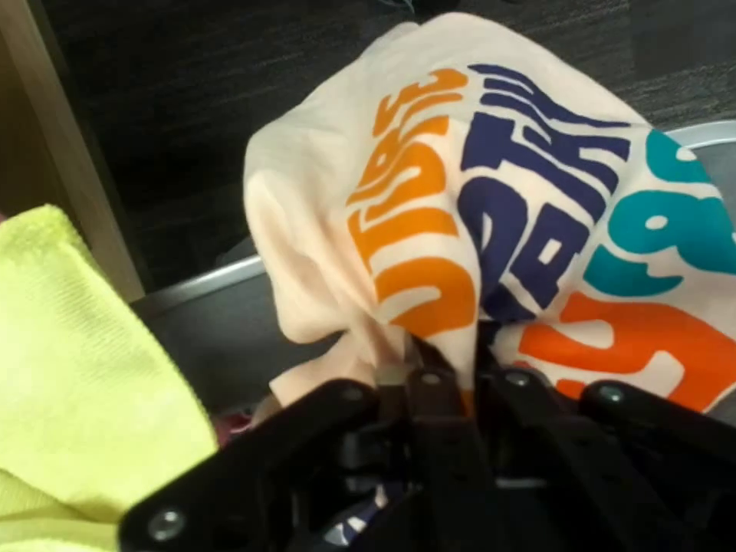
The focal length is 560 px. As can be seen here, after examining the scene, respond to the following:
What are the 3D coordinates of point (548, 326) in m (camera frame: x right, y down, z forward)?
(0.050, 0.014, 0.158)

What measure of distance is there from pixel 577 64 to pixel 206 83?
78.7 centimetres

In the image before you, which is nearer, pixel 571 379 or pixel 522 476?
pixel 522 476

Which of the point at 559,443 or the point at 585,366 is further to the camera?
the point at 585,366

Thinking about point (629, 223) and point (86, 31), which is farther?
point (86, 31)

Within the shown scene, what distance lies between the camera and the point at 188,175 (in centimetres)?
127.4

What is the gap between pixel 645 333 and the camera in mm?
156

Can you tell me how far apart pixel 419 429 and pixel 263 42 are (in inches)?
48.09

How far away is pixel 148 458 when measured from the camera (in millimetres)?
197

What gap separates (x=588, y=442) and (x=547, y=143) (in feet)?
0.311

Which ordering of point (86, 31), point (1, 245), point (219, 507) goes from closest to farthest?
1. point (219, 507)
2. point (1, 245)
3. point (86, 31)

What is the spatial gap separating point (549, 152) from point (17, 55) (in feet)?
1.797

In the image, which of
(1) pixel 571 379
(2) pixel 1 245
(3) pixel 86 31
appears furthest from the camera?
(3) pixel 86 31

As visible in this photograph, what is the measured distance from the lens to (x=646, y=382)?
0.153 meters

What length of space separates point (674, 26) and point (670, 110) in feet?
0.541

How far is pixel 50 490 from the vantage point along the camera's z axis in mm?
200

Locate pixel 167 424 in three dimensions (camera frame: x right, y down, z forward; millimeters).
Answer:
(-71, 52, 195)

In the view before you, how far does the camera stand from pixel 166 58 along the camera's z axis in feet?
3.907

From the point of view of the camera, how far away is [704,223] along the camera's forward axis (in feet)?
0.536

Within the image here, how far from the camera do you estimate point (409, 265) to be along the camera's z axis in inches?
5.70

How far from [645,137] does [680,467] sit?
10.4 centimetres

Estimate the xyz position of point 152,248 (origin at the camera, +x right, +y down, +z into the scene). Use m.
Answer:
(-0.519, -0.066, 1.332)

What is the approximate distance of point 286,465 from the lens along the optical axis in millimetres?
97
